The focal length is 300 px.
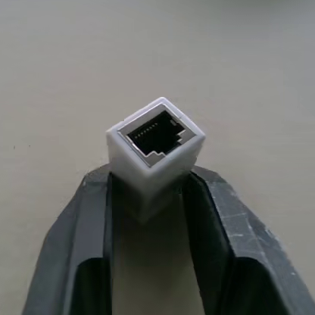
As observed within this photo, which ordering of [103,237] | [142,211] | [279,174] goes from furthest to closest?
[279,174] > [142,211] > [103,237]

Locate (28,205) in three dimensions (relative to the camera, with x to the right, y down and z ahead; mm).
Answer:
(-43, 16, 95)

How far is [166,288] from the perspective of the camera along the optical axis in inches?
3.34

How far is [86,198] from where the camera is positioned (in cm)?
7.2

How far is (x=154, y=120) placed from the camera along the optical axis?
8.1cm

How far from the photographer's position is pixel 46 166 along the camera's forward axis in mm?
103

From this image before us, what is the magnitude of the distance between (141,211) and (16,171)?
0.049 meters

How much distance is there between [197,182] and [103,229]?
0.031m

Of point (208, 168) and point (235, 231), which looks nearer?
point (235, 231)

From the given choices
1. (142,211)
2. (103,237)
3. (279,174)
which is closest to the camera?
(103,237)

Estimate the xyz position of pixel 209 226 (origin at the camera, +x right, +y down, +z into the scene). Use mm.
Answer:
(12, 16, 72)

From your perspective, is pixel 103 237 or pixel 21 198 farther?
pixel 21 198

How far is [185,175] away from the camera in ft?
0.287

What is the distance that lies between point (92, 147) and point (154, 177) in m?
0.045

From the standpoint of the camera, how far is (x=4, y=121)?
0.367 ft

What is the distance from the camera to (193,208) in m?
0.084

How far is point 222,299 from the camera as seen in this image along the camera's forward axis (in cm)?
6.6

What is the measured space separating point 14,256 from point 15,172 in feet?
0.097

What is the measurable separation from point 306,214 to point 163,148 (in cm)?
6.0

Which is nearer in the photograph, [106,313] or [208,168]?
[106,313]

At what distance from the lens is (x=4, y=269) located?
84 millimetres

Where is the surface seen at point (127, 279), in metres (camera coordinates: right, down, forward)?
(-0.009, 0.035, 0.085)
